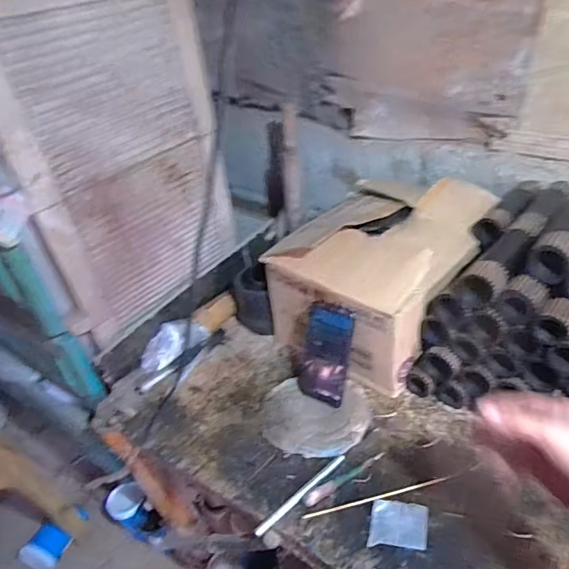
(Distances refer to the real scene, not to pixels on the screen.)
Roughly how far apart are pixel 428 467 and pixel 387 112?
2.263 ft

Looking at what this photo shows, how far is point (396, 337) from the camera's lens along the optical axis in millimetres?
679

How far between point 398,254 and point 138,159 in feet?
1.435

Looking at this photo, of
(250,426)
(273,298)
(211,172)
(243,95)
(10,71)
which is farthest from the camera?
(243,95)

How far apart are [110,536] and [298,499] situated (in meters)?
0.816

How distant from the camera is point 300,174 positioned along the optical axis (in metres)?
1.117

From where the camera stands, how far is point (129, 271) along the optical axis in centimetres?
86.6

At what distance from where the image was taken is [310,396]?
76.2cm

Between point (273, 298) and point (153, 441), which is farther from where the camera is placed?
point (273, 298)

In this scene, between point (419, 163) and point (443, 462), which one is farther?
point (419, 163)

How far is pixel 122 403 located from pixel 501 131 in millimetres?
834

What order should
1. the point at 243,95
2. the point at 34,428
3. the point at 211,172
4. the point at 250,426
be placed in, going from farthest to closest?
the point at 34,428 → the point at 243,95 → the point at 211,172 → the point at 250,426

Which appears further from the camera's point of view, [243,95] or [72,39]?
[243,95]

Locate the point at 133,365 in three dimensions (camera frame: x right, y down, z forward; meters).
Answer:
(-0.267, 0.154, 0.873)

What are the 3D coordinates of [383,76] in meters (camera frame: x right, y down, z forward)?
(0.193, -0.379, 0.951)

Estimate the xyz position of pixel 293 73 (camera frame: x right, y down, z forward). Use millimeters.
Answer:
(27, -439, 1107)

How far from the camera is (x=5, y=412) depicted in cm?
149.6

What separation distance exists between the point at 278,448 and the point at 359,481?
13.5 cm

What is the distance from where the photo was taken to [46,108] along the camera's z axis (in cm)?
67.6

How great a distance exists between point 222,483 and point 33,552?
74.0 centimetres

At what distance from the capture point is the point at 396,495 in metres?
0.606

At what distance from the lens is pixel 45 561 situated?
1.089 metres

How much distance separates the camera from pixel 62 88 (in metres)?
0.688
